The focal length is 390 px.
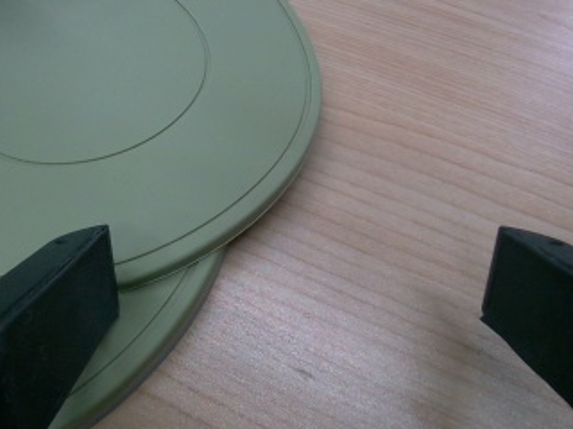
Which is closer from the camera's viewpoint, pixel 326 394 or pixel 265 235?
pixel 326 394

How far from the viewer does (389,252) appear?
0.381 ft

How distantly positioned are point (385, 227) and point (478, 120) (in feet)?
0.202

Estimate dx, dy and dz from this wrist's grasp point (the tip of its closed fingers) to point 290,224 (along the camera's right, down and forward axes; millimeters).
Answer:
(-2, -3, 6)

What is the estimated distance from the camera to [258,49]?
0.435 ft

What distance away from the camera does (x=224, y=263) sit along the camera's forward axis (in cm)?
11.1

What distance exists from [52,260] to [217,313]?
0.048 metres

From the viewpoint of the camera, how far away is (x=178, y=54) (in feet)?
0.422

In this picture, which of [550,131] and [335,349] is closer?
[335,349]

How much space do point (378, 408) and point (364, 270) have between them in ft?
0.117

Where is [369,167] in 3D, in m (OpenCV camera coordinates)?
(0.028, -0.016, 0.132)

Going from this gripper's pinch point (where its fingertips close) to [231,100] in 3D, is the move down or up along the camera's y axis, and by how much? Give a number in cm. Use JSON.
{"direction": "up", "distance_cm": 4.1}

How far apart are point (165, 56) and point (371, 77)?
0.079 meters

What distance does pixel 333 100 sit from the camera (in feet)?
0.483

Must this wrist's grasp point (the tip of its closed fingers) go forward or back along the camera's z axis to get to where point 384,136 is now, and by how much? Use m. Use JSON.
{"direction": "forward", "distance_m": 0.026}

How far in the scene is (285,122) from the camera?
4.47 inches

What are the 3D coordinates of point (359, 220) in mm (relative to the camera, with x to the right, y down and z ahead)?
(22, 2, 121)

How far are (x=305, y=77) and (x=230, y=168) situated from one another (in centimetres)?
4.5

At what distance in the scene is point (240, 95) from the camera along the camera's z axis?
11.9 cm

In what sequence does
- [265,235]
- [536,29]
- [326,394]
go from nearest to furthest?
1. [326,394]
2. [265,235]
3. [536,29]

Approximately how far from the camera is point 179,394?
0.093 metres

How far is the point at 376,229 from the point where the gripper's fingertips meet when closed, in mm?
25

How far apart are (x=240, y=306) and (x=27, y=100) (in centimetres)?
8.9

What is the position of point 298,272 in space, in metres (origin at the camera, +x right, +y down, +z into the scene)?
(0.003, 0.017, 0.111)

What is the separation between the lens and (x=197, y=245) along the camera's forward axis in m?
0.092

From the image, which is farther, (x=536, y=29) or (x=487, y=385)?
(x=536, y=29)

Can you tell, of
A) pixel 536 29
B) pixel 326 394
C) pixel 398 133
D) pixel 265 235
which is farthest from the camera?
pixel 536 29
